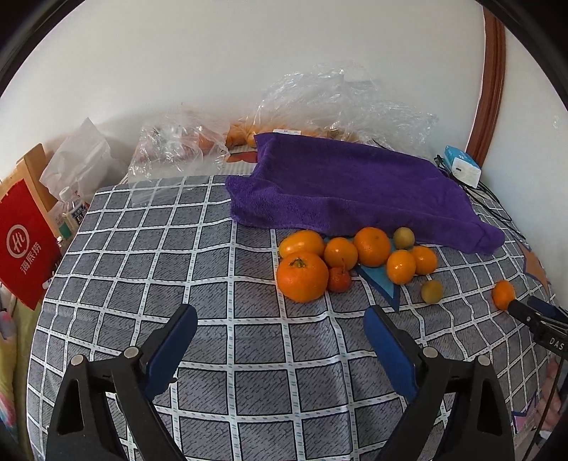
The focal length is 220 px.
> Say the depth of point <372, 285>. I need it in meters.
Around 0.193 meters.
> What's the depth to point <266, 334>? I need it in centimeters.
I'd say 15.6 centimeters.
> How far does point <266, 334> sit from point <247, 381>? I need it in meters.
Just about 0.039 meters.
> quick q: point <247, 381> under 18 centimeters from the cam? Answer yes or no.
Yes.
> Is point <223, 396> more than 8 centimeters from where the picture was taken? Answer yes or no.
Yes.
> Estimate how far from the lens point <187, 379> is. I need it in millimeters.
I'd estimate 124 millimeters.
